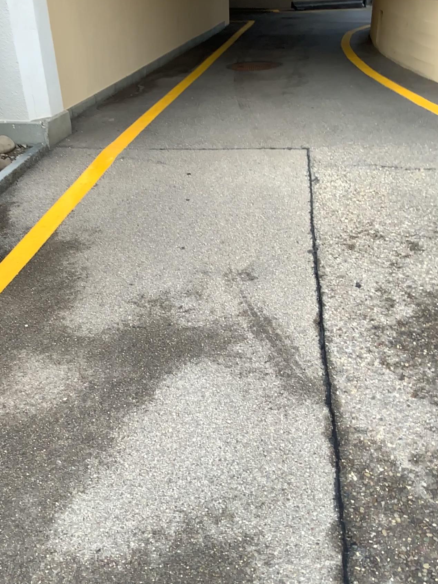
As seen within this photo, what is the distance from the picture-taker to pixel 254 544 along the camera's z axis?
1597 mm

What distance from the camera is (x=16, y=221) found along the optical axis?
347 centimetres

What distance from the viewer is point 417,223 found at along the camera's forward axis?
10.6 feet

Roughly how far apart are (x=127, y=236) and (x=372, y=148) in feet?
7.01

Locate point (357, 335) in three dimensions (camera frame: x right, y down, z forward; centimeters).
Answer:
(59, 18, 238)

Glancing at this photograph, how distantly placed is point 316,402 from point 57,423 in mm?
958

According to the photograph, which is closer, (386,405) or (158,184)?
(386,405)

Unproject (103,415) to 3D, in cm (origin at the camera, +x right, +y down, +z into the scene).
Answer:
(-43, 46, 204)

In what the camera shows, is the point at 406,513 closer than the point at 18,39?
Yes

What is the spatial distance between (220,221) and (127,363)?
134cm

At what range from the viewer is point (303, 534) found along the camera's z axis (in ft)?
5.30

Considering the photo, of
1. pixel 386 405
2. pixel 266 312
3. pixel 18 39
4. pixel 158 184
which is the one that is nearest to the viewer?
pixel 386 405

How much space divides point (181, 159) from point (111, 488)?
2970mm

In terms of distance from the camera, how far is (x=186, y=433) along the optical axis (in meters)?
1.95

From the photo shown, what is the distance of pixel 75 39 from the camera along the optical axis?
473 cm

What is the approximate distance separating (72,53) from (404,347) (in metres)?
3.96

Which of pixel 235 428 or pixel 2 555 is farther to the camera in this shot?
pixel 235 428

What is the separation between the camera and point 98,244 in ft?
10.5

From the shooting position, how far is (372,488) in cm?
173

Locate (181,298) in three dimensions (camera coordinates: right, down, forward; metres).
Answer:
(-0.18, 0.03, 2.67)

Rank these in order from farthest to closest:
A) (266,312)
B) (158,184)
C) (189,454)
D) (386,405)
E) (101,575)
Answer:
(158,184) → (266,312) → (386,405) → (189,454) → (101,575)

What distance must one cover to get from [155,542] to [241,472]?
0.35 m

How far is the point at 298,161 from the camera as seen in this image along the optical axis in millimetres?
4106
